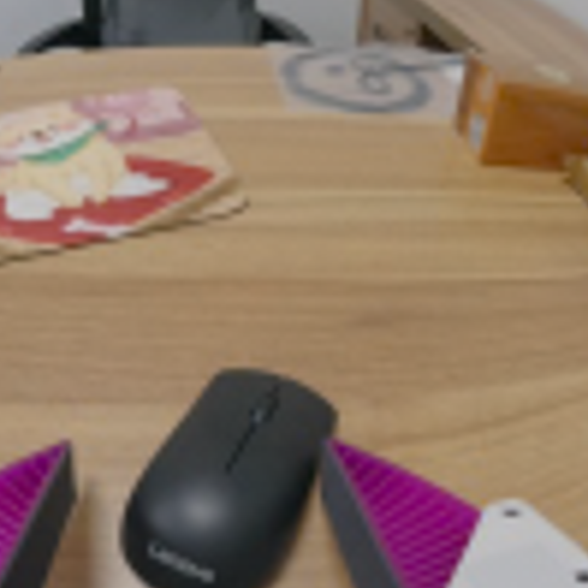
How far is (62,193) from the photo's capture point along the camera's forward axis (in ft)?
1.071

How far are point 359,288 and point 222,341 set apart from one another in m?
0.085

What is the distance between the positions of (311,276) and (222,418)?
121 millimetres

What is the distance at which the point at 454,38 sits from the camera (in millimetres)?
744

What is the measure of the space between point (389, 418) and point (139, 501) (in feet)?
0.392

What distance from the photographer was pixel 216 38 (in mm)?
976

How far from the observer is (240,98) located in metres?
0.451

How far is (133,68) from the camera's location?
488 mm

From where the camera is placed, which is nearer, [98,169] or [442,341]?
[442,341]

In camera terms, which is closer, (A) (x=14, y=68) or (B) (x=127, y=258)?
(B) (x=127, y=258)

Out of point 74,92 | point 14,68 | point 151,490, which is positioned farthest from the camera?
point 14,68

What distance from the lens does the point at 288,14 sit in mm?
1558

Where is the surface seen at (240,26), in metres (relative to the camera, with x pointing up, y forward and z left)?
(0.560, 0.990, 0.096)

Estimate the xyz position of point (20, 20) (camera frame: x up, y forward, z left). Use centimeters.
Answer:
(92.2, 139.7, 89.1)

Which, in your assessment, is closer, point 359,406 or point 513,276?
point 359,406

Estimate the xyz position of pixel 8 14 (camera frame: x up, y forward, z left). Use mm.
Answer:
(942, 1372, 929)

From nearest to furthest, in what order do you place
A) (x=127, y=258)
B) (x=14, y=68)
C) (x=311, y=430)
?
(x=311, y=430) → (x=127, y=258) → (x=14, y=68)

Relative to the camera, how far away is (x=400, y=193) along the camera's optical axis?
36.5 centimetres

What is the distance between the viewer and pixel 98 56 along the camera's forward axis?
1.673 feet

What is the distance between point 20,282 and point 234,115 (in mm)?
240

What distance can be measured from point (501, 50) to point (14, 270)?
2.330 feet

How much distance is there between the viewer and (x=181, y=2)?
96.3cm

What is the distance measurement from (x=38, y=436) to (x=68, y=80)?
15.78 inches
